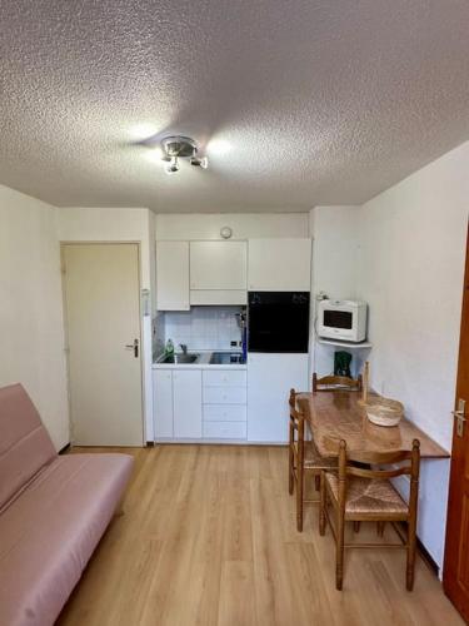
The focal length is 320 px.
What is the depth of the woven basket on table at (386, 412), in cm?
210.0
